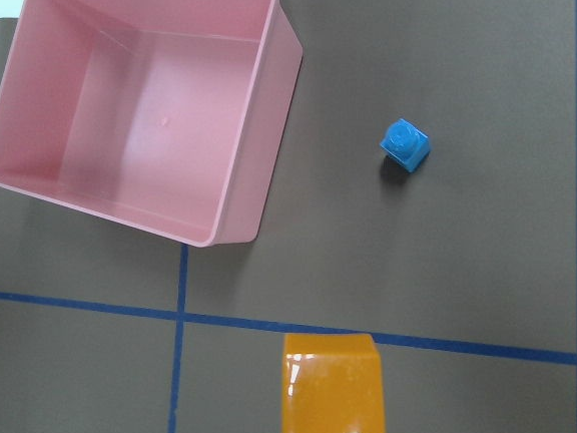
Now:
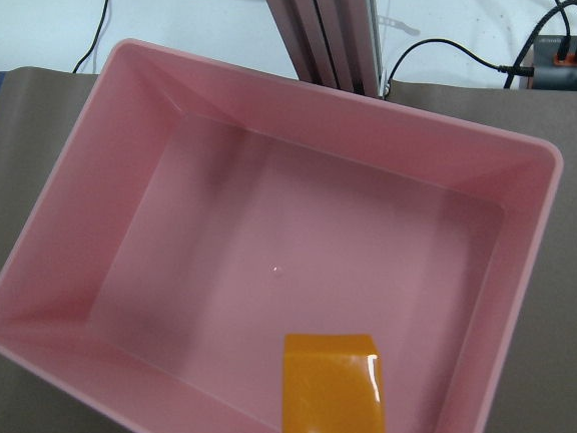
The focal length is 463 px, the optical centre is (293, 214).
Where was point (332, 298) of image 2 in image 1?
[199, 131]
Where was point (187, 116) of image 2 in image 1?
[102, 30]
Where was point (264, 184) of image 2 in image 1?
[154, 66]
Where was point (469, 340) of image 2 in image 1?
[278, 138]
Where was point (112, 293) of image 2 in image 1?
[71, 159]
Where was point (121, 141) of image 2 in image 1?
[52, 51]
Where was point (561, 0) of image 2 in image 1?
out of view
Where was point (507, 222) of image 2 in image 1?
[298, 55]
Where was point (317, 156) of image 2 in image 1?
[184, 39]
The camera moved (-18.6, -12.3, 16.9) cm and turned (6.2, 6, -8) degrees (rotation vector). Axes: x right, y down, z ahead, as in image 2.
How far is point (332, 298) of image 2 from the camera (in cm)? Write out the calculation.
In image 1: (199, 131)
Lens distortion: small
With the camera's turn undone = (199, 131) rotated by (-6.2, -6, 8) degrees = (158, 165)
Shift in x = 158 − 332 = -174 px
Pixels from centre = 158 − 293 = -135 px
Depth = (focal length × move right − pixels from centre × move ahead) ÷ shift = (463 × (-18.6) − (-135) × 16.9) ÷ (-174) = (-8611.8 − (-2281.5)) ÷ (-174) = -6330.3 ÷ (-174) = 36.4 cm
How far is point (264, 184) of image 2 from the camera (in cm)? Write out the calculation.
In image 1: (154, 66)
Lens distortion: small
With the camera's turn undone = (154, 66) rotated by (-6.2, -6, 8) degrees = (124, 94)
Shift in x = 124 − 264 = -140 px
Pixels from centre = 124 − 293 = -169 px
Depth = (focal length × move right − pixels from centre × move ahead) ÷ shift = (463 × (-18.6) − (-169) × 16.9) ÷ (-140) = (-8611.8 − (-2856.1)) ÷ (-140) = -5755.7 ÷ (-140) = 41.1 cm
